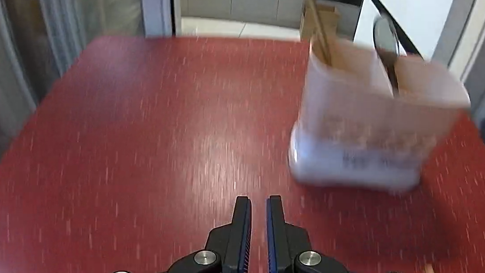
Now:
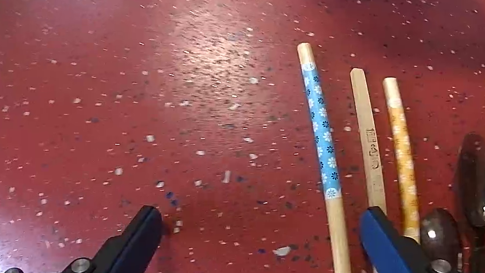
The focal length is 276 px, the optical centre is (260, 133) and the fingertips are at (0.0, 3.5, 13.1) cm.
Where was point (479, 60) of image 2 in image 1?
[424, 253]
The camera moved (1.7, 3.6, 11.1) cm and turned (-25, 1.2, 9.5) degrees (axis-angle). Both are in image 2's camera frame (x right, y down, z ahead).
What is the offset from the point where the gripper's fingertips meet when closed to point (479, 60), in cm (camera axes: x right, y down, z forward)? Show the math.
In image 1: (424, 253)
Lens distortion: too large to triangulate
Estimated depth ≈ 13.7 cm
Right of the camera ≈ 14.8 cm
Down from the camera ≈ -4.9 cm
From the fingertips = (right, down, depth) − fingertips = (14.8, -4.9, 13.7) − (0.0, 3.5, 13.1) = (14.8, -8.4, 0.6) cm
Would closing now pinch that exact spot? no
